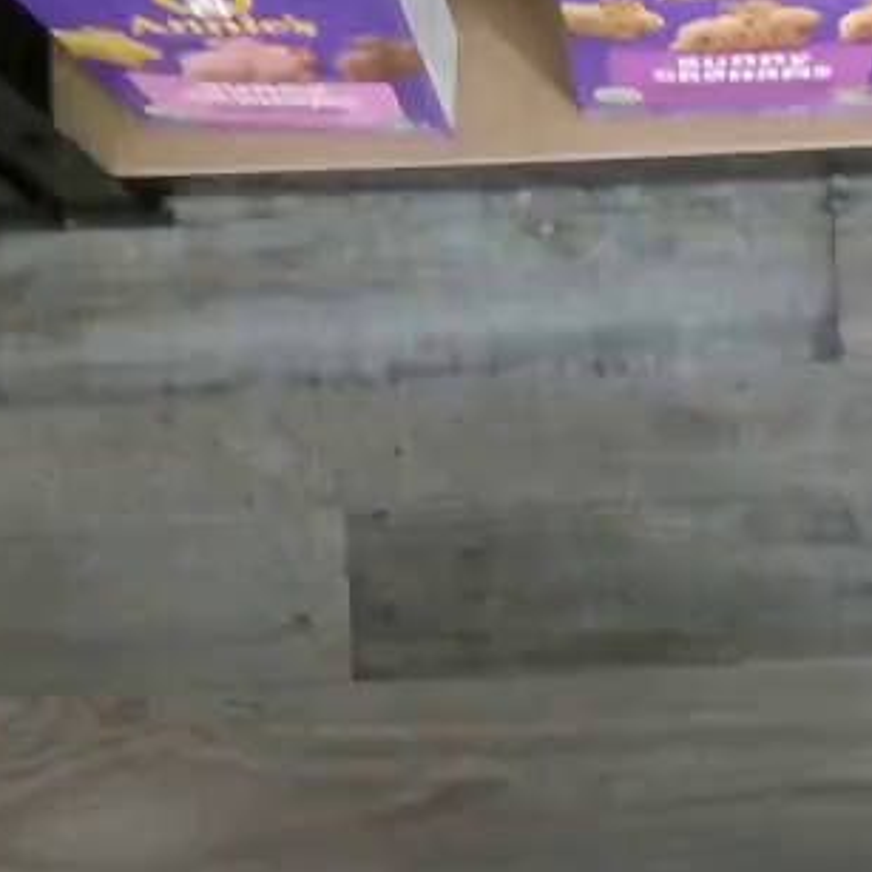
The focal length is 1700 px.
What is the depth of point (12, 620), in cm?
84.0
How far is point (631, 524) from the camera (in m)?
0.820
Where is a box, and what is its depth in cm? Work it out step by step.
Pixel: (222, 24)
Edge pixels: (49, 26), (453, 26)
Size in the image = 453 - 49 = 404 px
Real size ≈ 16.1 cm
Depth = focal length · real size / size in the image = 1700 · 16.1 / 404 = 67.7 cm
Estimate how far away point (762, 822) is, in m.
0.810
